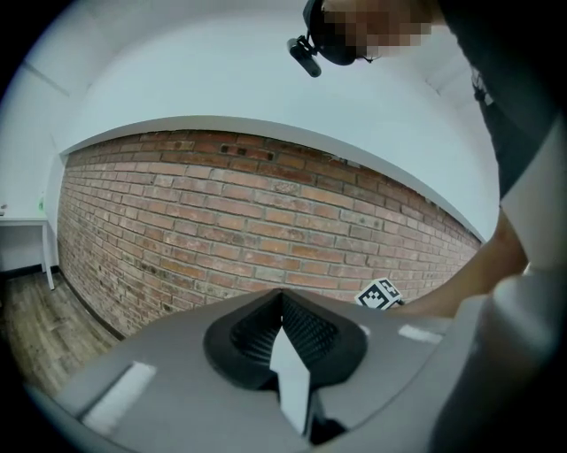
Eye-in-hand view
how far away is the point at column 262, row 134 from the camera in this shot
43.5 cm, roughly.
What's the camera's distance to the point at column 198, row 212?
Depth: 47.2 cm.
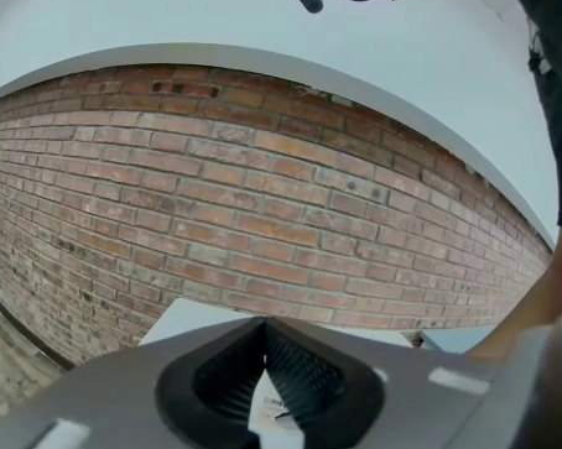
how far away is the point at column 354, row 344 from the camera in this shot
6.6 cm, roughly.
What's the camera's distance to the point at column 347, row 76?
Depth: 34.9 cm.
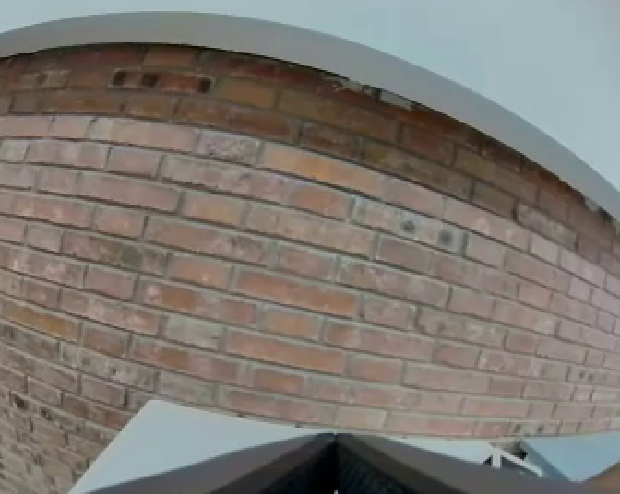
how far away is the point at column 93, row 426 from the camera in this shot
45.9 cm, roughly.
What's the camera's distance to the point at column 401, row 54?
Depth: 38.0 cm.
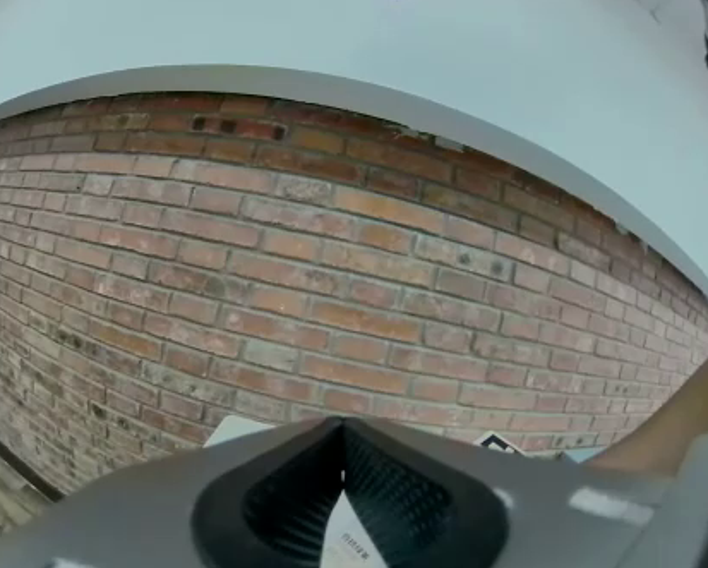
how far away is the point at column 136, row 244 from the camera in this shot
46.9 cm, roughly.
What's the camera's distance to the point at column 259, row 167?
Depth: 48.7 cm.
